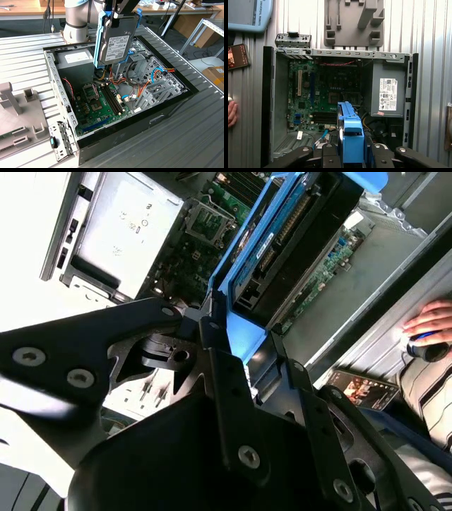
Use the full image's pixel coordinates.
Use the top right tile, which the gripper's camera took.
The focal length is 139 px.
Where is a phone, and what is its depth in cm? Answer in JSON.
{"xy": [236, 56], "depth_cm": 47.2}
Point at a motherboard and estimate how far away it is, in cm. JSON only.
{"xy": [326, 91], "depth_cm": 47.1}
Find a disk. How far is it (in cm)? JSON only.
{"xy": [350, 133], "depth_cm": 13.8}
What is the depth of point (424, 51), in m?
0.49
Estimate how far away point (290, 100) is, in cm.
47.2
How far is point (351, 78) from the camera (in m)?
0.47
